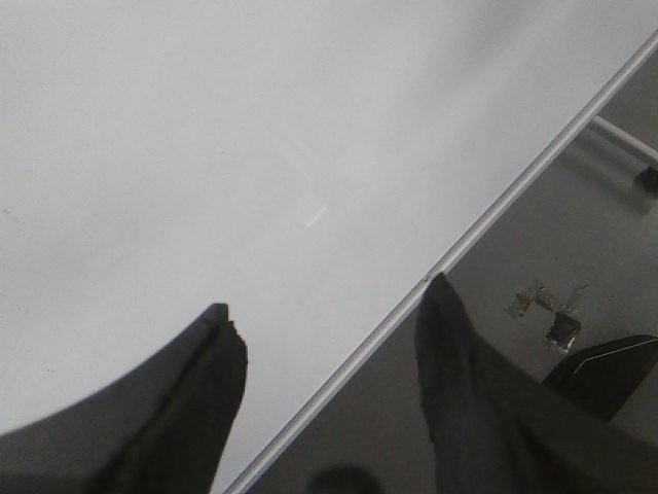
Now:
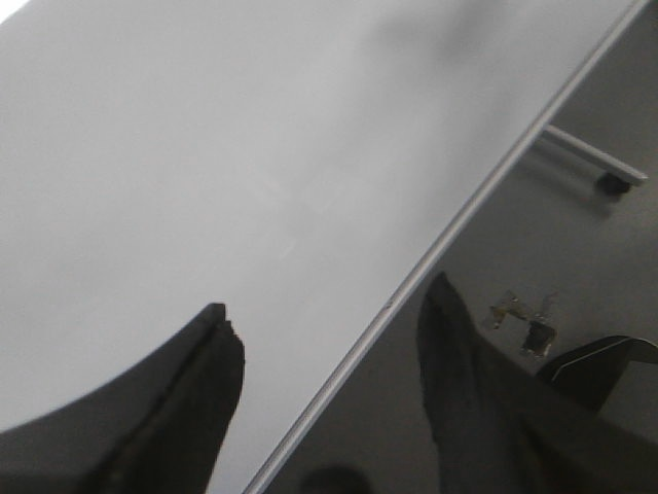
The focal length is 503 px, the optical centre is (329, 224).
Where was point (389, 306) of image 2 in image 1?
[428, 281]
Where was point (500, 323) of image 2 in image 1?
[525, 311]
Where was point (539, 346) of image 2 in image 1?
[563, 338]
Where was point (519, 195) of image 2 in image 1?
[556, 184]
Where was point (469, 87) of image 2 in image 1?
[533, 64]
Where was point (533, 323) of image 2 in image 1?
[558, 314]
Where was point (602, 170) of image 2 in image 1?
[645, 164]
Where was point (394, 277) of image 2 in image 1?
[436, 253]
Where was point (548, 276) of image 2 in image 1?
[578, 269]
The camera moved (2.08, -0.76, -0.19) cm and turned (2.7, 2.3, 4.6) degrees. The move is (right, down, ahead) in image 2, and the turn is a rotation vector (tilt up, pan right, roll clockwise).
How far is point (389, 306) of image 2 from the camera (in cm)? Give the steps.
In image 1: (428, 281)
Lens distortion: small
With the camera's turn undone = (428, 281) rotated by (-2.7, -2.3, -4.6) degrees = (413, 297)
Shift in x = 413 - 389 = 24 px
Pixels from centre = 413 - 329 = 84 px
Depth = (focal length * move right - pixels from centre * move ahead) / shift = (503 * 2.08 - 84 * (-0.19)) / 24 = (1046.24 - (-15.96)) / 24 = 1062.2 / 24 = 44.3 cm
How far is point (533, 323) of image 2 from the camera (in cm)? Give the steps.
In image 1: (558, 314)
Lens distortion: small
With the camera's turn undone = (558, 314) rotated by (-2.7, -2.3, -4.6) degrees = (543, 319)
Shift in x = 543 - 533 = 10 px
Pixels from centre = 543 - 329 = 214 px
Depth = (focal length * move right - pixels from centre * move ahead) / shift = (503 * 2.08 - 214 * (-0.19)) / 10 = (1046.24 - (-40.66)) / 10 = 1086.9 / 10 = 108.7 cm
